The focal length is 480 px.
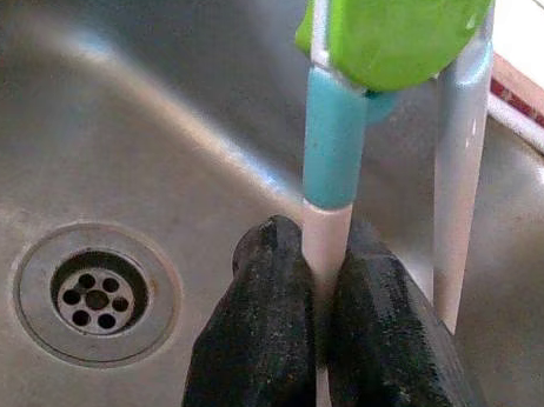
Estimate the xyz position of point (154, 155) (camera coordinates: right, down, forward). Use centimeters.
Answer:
(-8.1, -3.3, 32.8)

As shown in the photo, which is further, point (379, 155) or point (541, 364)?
point (379, 155)

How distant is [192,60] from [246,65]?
40 mm

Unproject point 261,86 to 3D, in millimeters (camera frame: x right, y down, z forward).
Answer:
(-7, -78, 314)

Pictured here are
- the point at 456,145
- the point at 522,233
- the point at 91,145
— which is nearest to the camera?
the point at 456,145

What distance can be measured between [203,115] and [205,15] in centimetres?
6.9

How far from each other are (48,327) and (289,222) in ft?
0.658

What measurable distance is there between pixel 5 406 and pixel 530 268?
0.898 feet

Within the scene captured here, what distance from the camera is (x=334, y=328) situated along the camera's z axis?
74mm

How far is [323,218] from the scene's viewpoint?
72 mm

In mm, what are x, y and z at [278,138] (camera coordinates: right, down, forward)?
(4, -46, 331)

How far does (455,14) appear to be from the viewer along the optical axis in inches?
2.39

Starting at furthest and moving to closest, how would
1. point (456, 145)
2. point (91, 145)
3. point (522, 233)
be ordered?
point (91, 145), point (522, 233), point (456, 145)

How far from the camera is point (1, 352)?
22.2 centimetres

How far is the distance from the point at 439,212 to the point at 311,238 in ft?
0.087

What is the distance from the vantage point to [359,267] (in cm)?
7.5

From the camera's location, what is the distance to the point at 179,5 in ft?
1.004

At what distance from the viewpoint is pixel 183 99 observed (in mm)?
340

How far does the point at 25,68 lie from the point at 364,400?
32.8 centimetres

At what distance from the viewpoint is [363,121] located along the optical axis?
0.066m

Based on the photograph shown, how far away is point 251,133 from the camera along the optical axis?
33.6cm

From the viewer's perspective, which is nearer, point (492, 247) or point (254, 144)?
point (492, 247)

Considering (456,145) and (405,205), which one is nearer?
(456,145)
